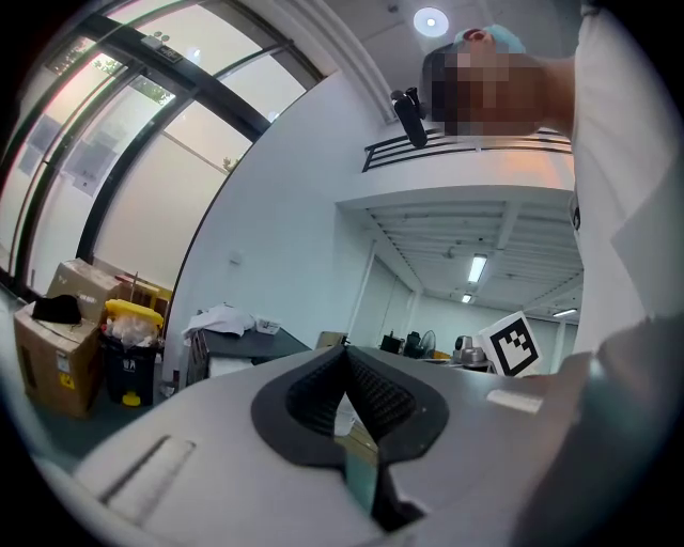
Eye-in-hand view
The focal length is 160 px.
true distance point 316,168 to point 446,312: 208.1 inches.
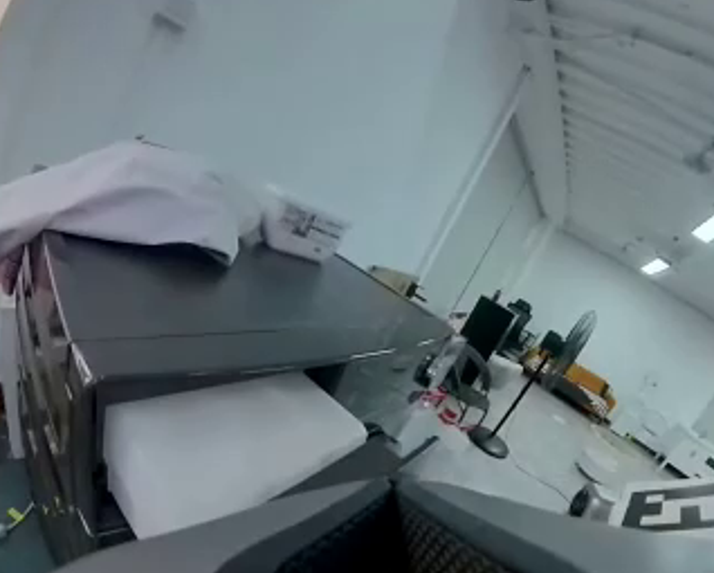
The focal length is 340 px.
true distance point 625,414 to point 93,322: 240.7 inches.
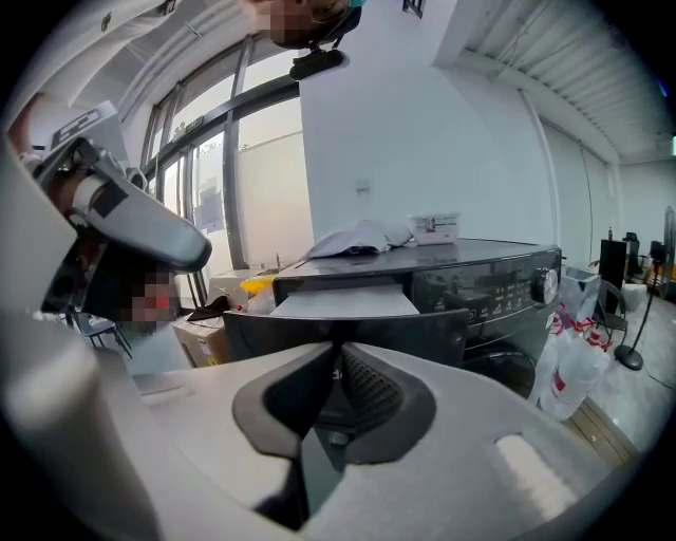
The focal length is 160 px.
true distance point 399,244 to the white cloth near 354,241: 6.8 inches.
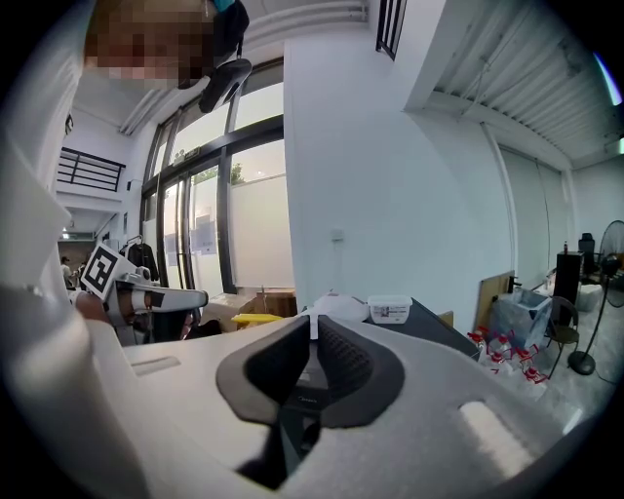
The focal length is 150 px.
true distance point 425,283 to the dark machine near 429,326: 30.1 inches.
